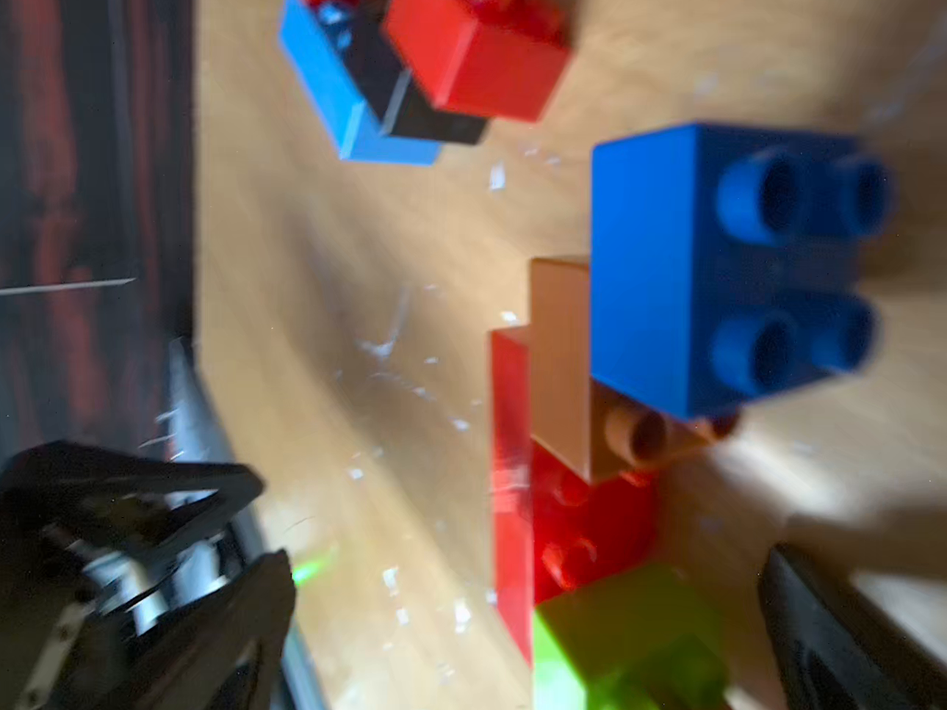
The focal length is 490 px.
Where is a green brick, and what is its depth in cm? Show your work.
Position in the image: (631, 670)
Edges: (535, 652), (720, 650)
Size in the image = √((720 - 535)² + (652 - 650)²) = 185 px
True size ≈ 3.5 cm
Distance = focal length · true size / size in the image = 490 · 3.5 / 185 = 9.3 cm
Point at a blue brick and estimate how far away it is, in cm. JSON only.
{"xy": [308, 37], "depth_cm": 14.9}
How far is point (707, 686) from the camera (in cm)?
8.9
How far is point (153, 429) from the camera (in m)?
0.626
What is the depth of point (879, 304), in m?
0.079
